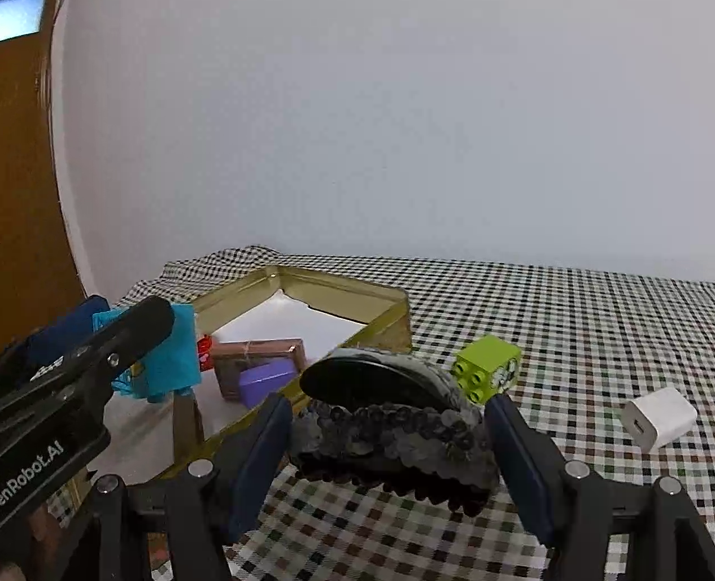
The camera is separated from point (495, 57) by 30.6 cm.
In terms of distance to the camera, between point (618, 230) and point (620, 369) the larger belongs to point (618, 230).
Measured from the camera, the closer of point (557, 347) and point (429, 109) is point (557, 347).
In the real scene, point (618, 230) and point (495, 57) are separated by 26.0 cm, point to point.
Measured from the camera, point (488, 512) is 13.7 cm away.
Along the camera's viewing axis, point (475, 57) is 31.4 cm out.
